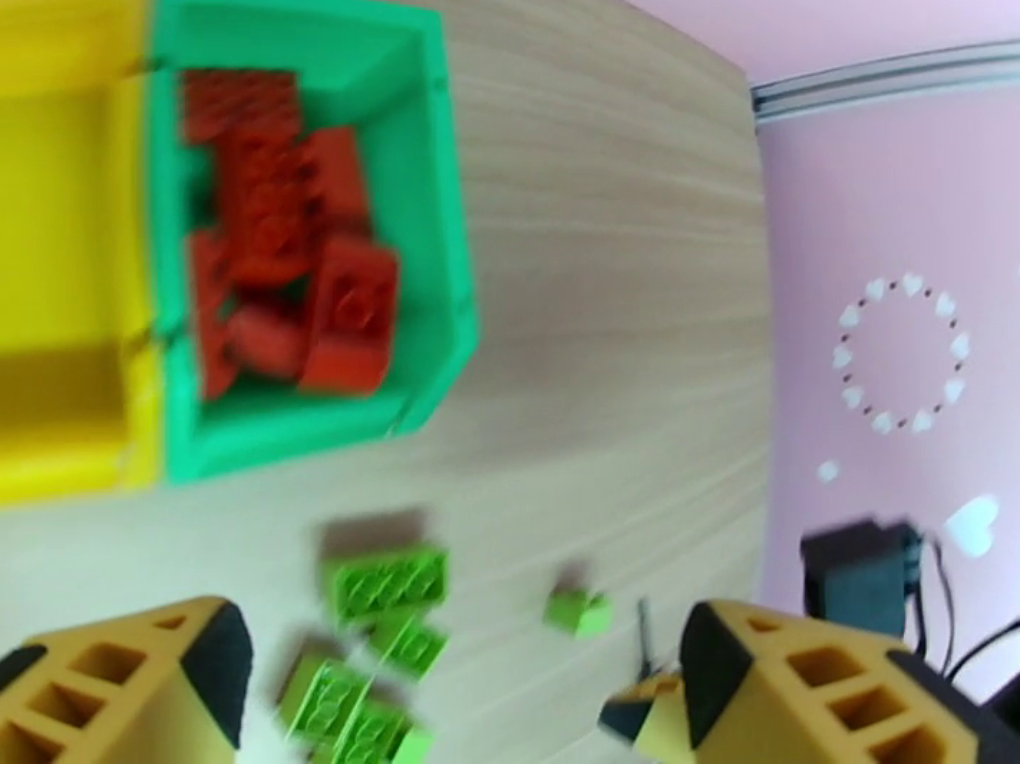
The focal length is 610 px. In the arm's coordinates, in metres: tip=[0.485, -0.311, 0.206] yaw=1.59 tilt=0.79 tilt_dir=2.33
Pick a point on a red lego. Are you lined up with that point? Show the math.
Red lego: pixel (350, 306)
Where the gripper would land if it went straight down: (223, 473)
Gap right in the image ≈ 0.047 m
Gap up in the image ≈ 0.064 m
Image right, in the arm's axes = (cos(yaw), sin(yaw)) = (cos(1.59), sin(1.59)) = (-0.019, 1.000)
Image up, in the arm's axes = (-sin(yaw), cos(yaw)) = (-1.000, -0.019)
Move = gap right × image right + gap up × image up = 0.047 × (-0.019, 1.000) + 0.064 × (-1.000, -0.019) = (-0.065, 0.046) m
New position = tip + move = (0.485, -0.311) + (-0.065, 0.046) = (0.420, -0.265) m
Length of the move = √((-0.065)² + 0.046²) = 0.080 m
Lined up (within 0.02 m)? 0.080 ≥ 0.02, so no
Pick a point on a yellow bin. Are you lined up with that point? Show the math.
Yellow bin: pixel (23, 371)
Where the gripper would land if it went straight down: (223, 473)
Gap right in the image ≈ -0.082 m
Gap up in the image ≈ 0.038 m
Image right, in the arm's axes = (cos(yaw), sin(yaw)) = (cos(1.59), sin(1.59)) = (-0.019, 1.000)
Image up, in the arm's axes = (-sin(yaw), cos(yaw)) = (-1.000, -0.019)
Move = gap right × image right + gap up × image up = -0.082 × (-0.019, 1.000) + 0.038 × (-1.000, -0.019) = (-0.036, -0.083) m
New position = tip + move = (0.485, -0.311) + (-0.036, -0.083) = (0.449, -0.394) m
Length of the move = √((-0.036)² + (-0.083)²) = 0.090 m
Lined up (within 0.02 m)? 0.090 ≥ 0.02, so no
